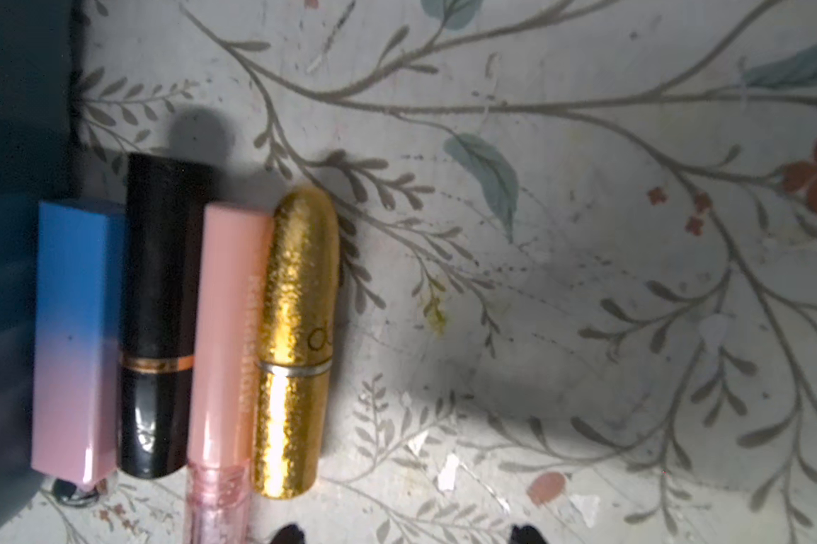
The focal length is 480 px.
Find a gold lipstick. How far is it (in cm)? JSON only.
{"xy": [304, 255], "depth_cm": 11.2}
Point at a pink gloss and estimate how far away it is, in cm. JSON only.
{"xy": [238, 231], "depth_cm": 11.5}
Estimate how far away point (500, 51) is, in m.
0.112
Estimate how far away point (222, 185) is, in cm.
12.9
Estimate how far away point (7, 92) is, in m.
0.107
